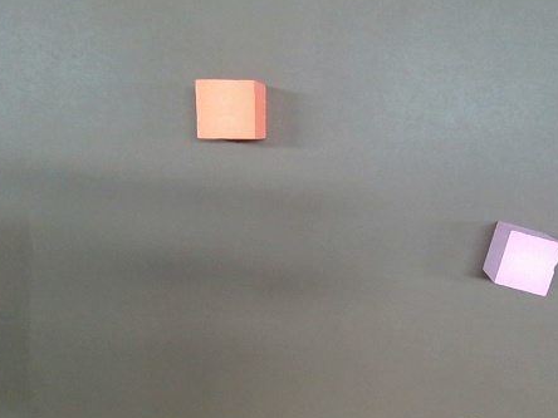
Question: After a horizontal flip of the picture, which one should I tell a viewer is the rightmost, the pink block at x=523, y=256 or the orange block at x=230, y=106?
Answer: the orange block

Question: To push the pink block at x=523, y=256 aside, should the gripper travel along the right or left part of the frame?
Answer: right

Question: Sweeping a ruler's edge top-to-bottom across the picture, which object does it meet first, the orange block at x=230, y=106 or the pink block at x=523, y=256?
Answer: the orange block

